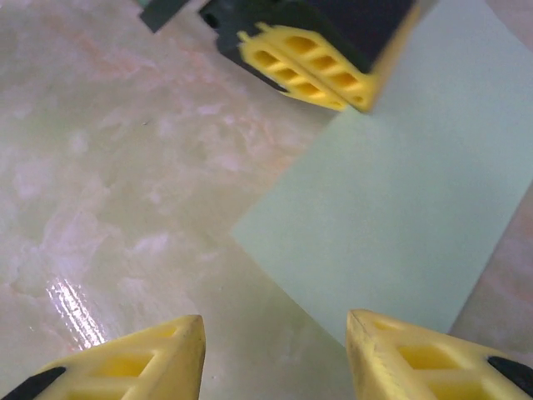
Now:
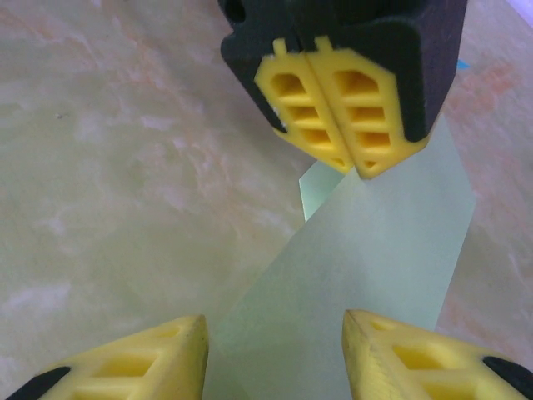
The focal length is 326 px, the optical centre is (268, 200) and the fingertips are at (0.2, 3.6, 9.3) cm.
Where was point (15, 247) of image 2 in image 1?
[133, 214]
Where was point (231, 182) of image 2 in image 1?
[275, 140]
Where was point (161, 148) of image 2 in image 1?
[215, 128]
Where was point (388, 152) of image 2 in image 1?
[361, 86]
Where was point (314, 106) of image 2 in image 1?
[289, 67]
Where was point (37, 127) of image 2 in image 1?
[133, 135]
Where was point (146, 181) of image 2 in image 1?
[208, 154]
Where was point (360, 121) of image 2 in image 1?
[325, 69]
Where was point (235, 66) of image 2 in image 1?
[229, 55]
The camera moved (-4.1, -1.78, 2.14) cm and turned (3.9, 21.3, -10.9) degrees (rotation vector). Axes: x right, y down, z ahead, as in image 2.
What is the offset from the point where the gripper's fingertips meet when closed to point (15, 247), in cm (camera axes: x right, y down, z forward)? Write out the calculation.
Same point in image 1: (133, 214)
Lens distortion: small
Corrected for the turn = (133, 214) rotated by (-3.9, -21.3, 10.9) degrees = (-47, 197)
Disparity in x = -47 - 15 = -62 px
Pixels from centre = -47 - 268 = -315 px
Depth = (focal length * move right - pixels from centre * move ahead) / disparity = (326 * (-4.1) - (-315) * 2.14) / (-62) = (-1336.6 - (-674.1)) / (-62) = -662.5 / (-62) = 10.7 cm
Right of the camera ≈ -8.5 cm
Down from the camera ≈ 1.6 cm
Offset = (right, down, depth) - fingertips = (-8.5, 1.6, 10.7) - (0.2, 3.6, 9.3) = (-8.7, -2.0, 1.4) cm
Between the fingers? no
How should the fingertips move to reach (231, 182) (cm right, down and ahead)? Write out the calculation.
Same point in image 1: (275, 140)
Lens distortion: small
Corrected for the turn = (275, 140) rotated by (-3.9, -21.3, 10.9) degrees = (160, 151)
Disparity in x = 160 - 231 = -71 px
Pixels from centre = 160 - 268 = -108 px
Depth = (focal length * move right - pixels from centre * move ahead) / disparity = (326 * (-4.1) - (-108) * 2.14) / (-71) = (-1336.6 - (-231.12)) / (-71) = -1105.48 / (-71) = 15.6 cm
Right of the camera = (x - centre x) * depth / focal length = (231 - 268) * 15.6 / 326 = -1.8 cm
Down from the camera = (y - centre y) * depth / focal length = (182 - 200) * 15.6 / 326 = -0.9 cm
Offset = (right, down, depth) - fingertips = (-1.8, -0.9, 15.6) - (0.2, 3.6, 9.3) = (-2.0, -4.5, 6.3) cm
Between the fingers? no
